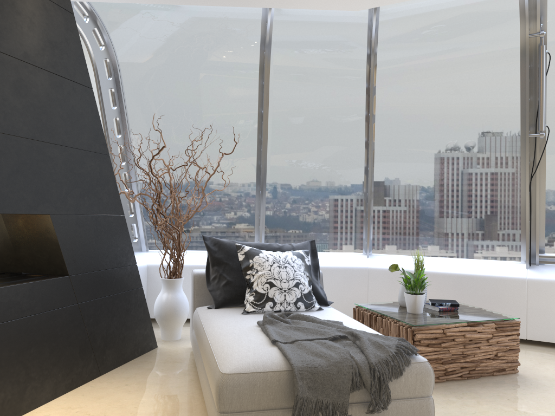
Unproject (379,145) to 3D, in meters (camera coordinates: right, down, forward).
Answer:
(1.14, -0.70, 5.38)

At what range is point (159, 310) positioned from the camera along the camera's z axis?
4.39 metres

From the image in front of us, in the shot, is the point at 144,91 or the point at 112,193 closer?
the point at 112,193

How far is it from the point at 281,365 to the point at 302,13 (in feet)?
11.7

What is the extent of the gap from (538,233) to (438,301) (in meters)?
1.44

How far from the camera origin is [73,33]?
10.3 feet

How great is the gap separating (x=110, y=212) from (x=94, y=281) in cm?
51

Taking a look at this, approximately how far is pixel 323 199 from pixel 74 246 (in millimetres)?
3078

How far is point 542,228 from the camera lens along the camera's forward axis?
4.78m

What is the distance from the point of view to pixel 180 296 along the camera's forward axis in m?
4.45

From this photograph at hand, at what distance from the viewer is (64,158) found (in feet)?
10.1

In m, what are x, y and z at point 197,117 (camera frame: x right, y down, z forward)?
(-0.87, -0.99, 5.26)

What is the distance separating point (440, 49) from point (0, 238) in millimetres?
4205

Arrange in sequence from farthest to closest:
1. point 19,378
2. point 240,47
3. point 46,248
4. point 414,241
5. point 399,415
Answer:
point 414,241 > point 240,47 > point 46,248 > point 19,378 > point 399,415

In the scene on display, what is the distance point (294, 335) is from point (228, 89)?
3200 millimetres

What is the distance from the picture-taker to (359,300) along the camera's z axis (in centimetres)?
524

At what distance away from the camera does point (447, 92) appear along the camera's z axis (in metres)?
4.91

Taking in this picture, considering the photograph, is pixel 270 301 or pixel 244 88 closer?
pixel 270 301

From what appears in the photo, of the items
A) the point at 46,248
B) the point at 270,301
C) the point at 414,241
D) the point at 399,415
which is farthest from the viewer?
the point at 414,241

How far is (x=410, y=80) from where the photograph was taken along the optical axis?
5.04 metres

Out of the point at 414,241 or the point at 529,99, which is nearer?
the point at 529,99

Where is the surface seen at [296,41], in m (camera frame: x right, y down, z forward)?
(0.20, -1.73, 4.99)

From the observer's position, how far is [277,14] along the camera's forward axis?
4.74 metres
